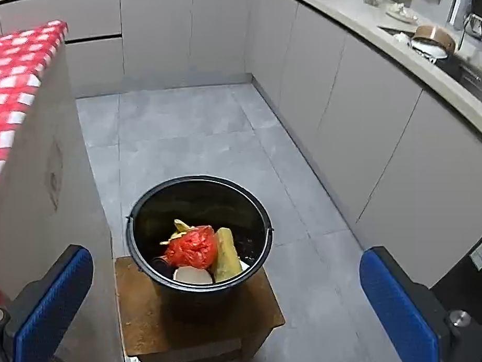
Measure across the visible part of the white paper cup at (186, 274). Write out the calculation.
Physical size ≈ 6.6 cm
Edges: (173, 273), (211, 278)
Size in pixels = √((211 - 173)² + (278 - 273)²) = 38 px
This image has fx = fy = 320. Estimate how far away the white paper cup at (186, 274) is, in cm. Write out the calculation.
Distance from the camera = focal length × physical size / size in pixels = 320 × 6.6 / 38 = 55.6 cm
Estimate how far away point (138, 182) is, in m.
1.49
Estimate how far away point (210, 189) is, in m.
0.61
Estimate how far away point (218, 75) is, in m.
2.18
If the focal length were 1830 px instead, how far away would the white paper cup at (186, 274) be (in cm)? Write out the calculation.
Distance from the camera = focal length × physical size / size in pixels = 1830 × 6.6 / 38 = 317.8 cm
